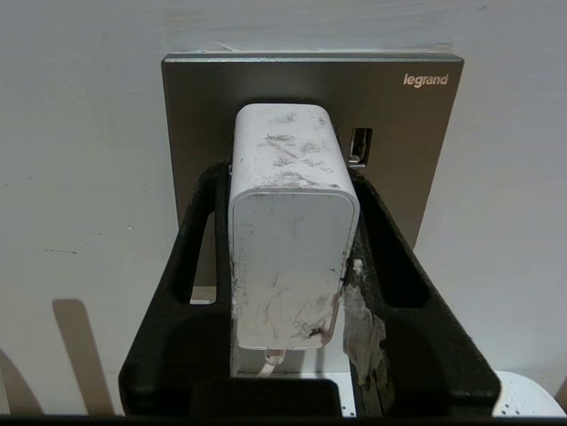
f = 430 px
> gripper aperture needed for the white adapter? A rough figure will do. Say it as you would aloud.
thirty millimetres
> For this image, determine the depth of the grey wall socket. A rough figure will do. Say it as you would aloud.
one hundred twenty millimetres
